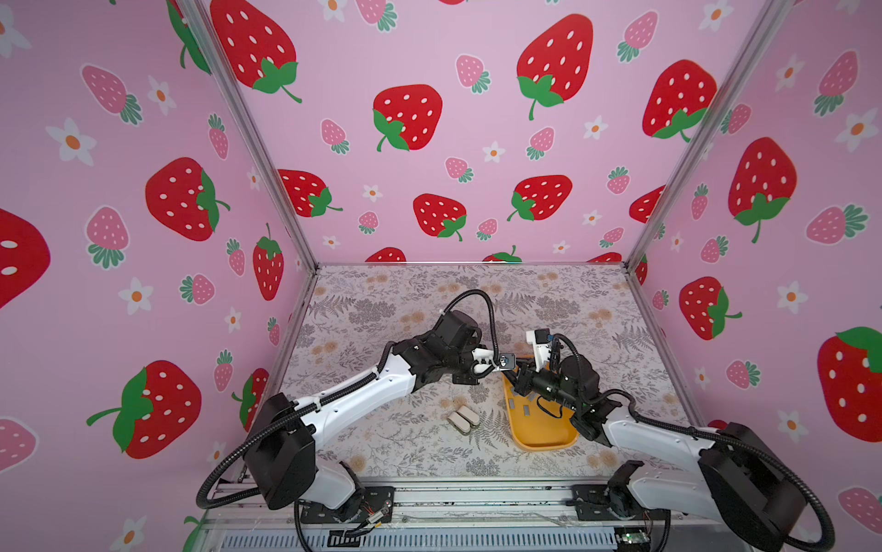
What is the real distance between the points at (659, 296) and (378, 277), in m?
0.962
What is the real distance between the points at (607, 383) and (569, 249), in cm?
50.5
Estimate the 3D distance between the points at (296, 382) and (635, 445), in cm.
84.6
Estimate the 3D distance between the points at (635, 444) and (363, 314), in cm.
82.6
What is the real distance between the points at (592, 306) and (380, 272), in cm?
74.9
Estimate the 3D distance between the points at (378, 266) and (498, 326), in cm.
50.3
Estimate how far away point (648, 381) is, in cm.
95.0
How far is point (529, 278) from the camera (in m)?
1.202
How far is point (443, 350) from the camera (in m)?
0.609
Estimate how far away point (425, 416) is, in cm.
88.9
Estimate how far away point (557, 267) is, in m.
1.238
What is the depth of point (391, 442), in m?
0.847
